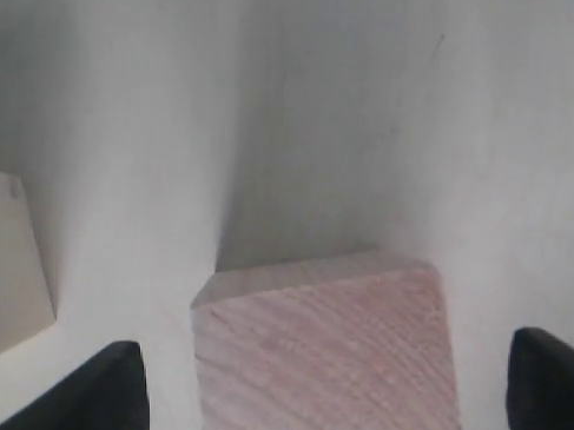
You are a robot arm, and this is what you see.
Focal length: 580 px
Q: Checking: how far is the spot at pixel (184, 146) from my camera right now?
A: About 15.6cm
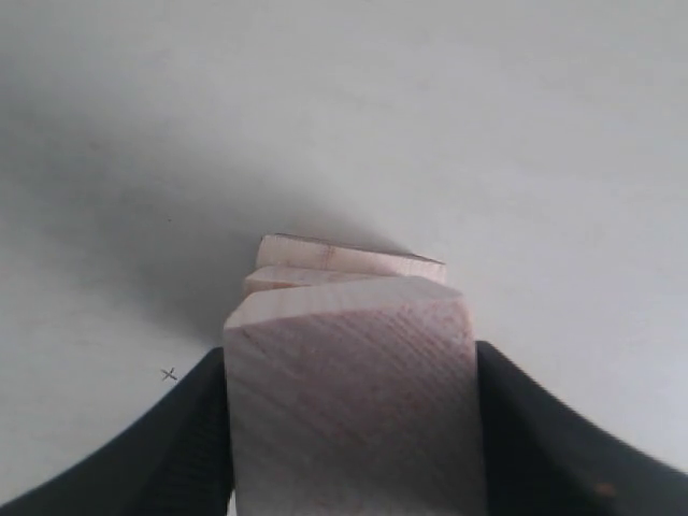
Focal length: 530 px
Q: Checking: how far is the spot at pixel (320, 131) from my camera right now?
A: About 29.3cm
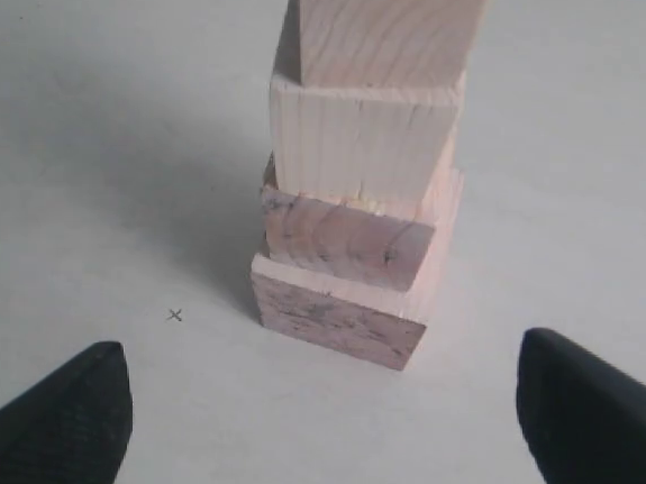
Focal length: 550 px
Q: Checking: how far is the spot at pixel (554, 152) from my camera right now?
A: About 35.6cm
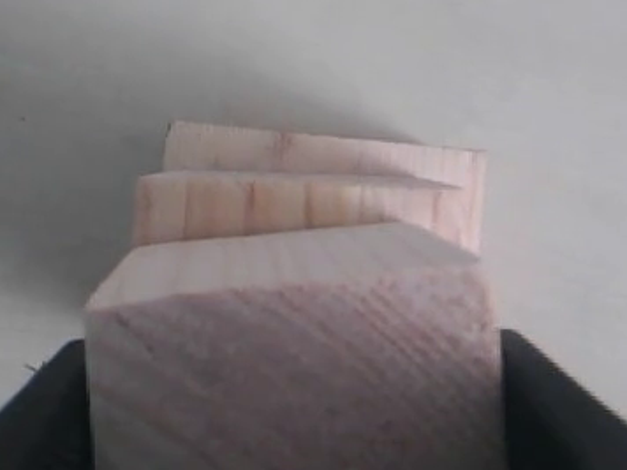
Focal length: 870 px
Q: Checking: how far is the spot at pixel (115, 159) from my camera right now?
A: About 28.7cm
